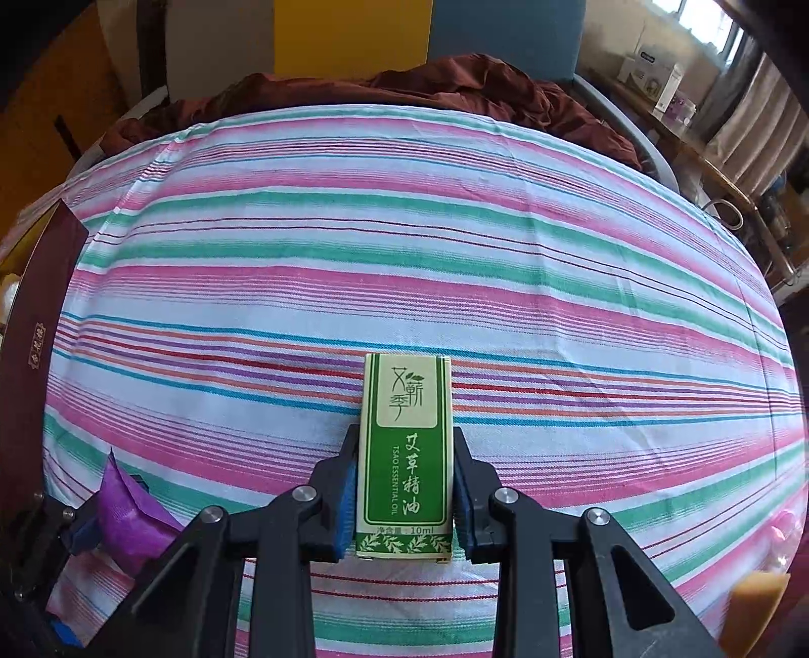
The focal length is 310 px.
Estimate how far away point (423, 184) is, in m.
0.183
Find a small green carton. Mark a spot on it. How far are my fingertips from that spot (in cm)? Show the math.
Where the fingertips would meet: at (405, 440), depth ≈ 12.9 cm
Small green carton: at (405, 423), depth ≈ 9.8 cm
Ahead = object depth − fingertip depth = 9.8 − 12.9 = -3.1 cm
Right of the fingertips ≈ 0.0 cm
Down from the fingertips ≈ -1.4 cm
Straight-line distance = √(ahead² + right² + down²) = √((-3.1)² + 0.0² + (-1.4)²) = 3.4 cm
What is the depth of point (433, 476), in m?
0.090
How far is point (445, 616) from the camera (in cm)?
9.2
